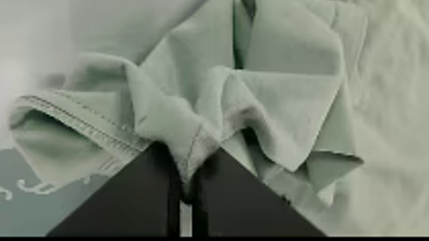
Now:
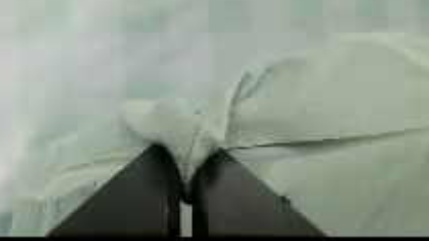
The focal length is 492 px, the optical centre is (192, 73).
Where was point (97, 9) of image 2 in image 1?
out of view
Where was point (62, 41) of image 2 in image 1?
out of view
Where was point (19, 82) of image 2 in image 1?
out of view
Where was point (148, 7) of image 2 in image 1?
out of view
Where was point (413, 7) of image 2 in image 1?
out of view
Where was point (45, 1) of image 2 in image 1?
out of view
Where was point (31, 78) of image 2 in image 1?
out of view
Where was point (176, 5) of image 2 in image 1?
out of view
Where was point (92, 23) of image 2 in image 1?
out of view
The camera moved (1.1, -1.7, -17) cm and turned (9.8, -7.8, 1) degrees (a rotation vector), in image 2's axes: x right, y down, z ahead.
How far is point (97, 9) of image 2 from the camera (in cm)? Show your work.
In image 1: out of view, so can't triangulate
Depth by eye ≈ 38.0 cm
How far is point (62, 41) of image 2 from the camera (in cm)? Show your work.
In image 1: out of view, so can't triangulate
Depth by eye ≈ 36.9 cm
